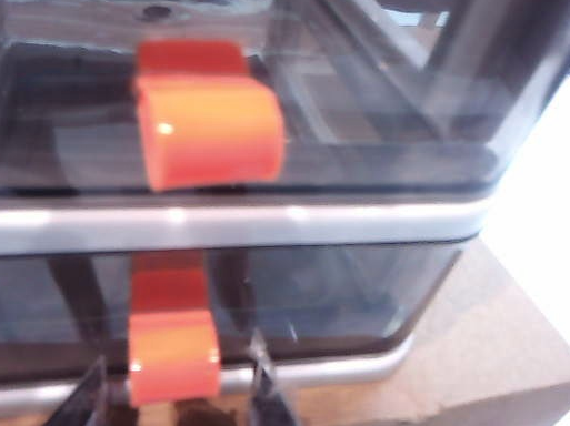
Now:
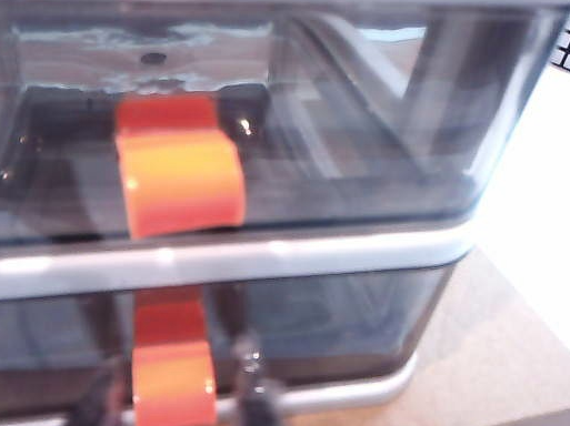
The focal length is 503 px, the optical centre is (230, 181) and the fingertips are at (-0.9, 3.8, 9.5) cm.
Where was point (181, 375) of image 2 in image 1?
[183, 344]
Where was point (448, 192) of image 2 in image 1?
[471, 164]
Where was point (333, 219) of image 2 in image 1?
[347, 184]
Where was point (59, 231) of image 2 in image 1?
[59, 183]
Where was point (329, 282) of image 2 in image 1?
[326, 255]
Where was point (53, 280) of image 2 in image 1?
[52, 236]
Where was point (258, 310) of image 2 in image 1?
[257, 281]
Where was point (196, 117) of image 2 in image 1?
[224, 62]
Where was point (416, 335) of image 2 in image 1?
[419, 311]
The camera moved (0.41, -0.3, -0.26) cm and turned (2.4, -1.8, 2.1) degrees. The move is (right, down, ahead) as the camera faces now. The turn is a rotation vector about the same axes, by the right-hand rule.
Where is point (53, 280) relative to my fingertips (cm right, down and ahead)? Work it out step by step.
Same point in image 1: (52, 236)
Lens distortion: small
Without the rotation = (52, 236) rotated by (-2.4, 1.8, -2.1) degrees = (71, 263)
Parallax in x = 71 - 53 = 18 px
Pixels from centre = 71 - 230 = -159 px
Depth = (focal length · move right - pixels from centre · move ahead) / parallax = (503 · 0.41 - (-159) · (-0.26)) / 18 = (206.23 - 41.34) / 18 = 164.89 / 18 = 9.2 cm
Right of the camera = (x - centre x) · depth / focal length = (53 - 230) · 9.2 / 503 = -3.2 cm
Down from the camera = (y - centre y) · depth / focal length = (280 - 181) · 9.2 / 503 = 1.8 cm
Offset = (right, down, depth) - fingertips = (-3.2, 1.8, 9.2) - (-0.9, 3.8, 9.5) = (-2.3, -2.0, -0.3) cm
Between the fingers? no
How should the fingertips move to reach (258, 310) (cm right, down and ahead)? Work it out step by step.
Same point in image 1: (257, 281)
Lens distortion: small
Without the rotation = (257, 281) rotated by (-2.4, 1.8, -2.1) degrees = (277, 302)
Parallax in x = 277 - 258 = 19 px
Pixels from centre = 277 - 230 = 47 px
Depth = (focal length · move right - pixels from centre · move ahead) / parallax = (503 · 0.41 - 47 · (-0.26)) / 19 = (206.23 - (-12.22)) / 19 = 218.45 / 19 = 11.5 cm
Right of the camera = (x - centre x) · depth / focal length = (258 - 230) · 11.5 / 503 = 0.6 cm
Down from the camera = (y - centre y) · depth / focal length = (310 - 181) · 11.5 / 503 = 2.9 cm
Offset = (right, down, depth) - fingertips = (0.6, 2.9, 11.5) - (-0.9, 3.8, 9.5) = (1.5, -0.9, 2.0) cm
Between the fingers? no
